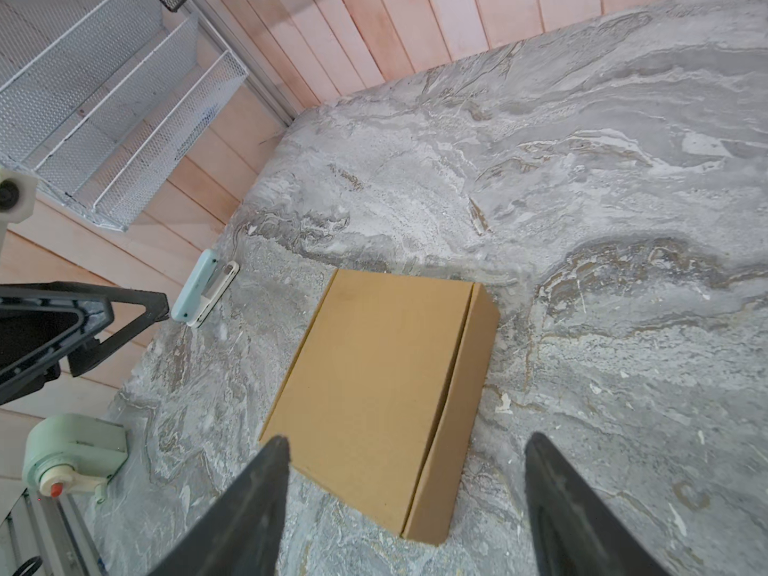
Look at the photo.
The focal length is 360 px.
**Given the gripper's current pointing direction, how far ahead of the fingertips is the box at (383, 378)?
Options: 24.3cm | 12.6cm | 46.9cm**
12.6cm

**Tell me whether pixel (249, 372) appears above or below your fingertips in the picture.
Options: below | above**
above

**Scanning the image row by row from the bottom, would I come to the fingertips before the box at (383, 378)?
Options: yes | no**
yes

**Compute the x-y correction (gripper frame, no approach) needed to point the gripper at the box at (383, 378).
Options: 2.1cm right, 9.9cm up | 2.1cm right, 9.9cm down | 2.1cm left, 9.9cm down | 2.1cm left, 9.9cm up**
2.1cm left, 9.9cm down

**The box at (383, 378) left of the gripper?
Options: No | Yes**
Yes

